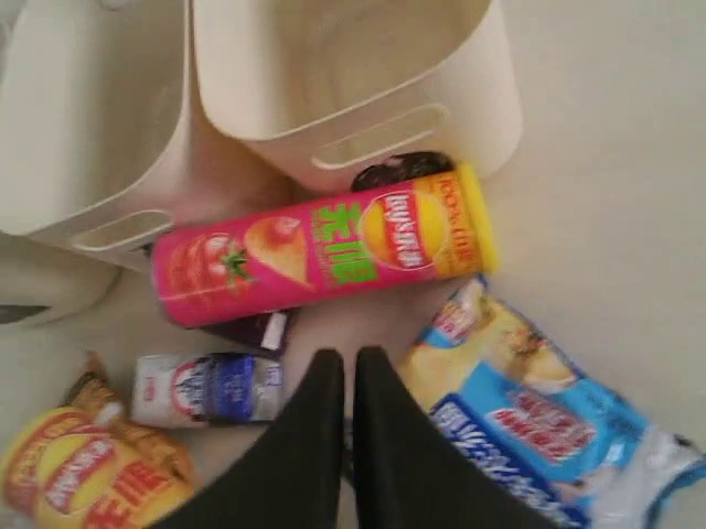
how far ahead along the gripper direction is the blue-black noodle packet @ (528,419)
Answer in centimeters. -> 12.8 cm
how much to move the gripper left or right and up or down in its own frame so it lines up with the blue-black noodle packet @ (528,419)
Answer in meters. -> 0.093 m to the right, 0.112 m down
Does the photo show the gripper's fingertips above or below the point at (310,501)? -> above
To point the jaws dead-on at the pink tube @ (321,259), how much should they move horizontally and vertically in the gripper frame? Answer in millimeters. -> 14 mm to the left, 49 mm down
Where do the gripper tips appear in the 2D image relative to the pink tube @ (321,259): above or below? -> below
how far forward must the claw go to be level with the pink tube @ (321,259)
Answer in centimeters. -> 19.3 cm
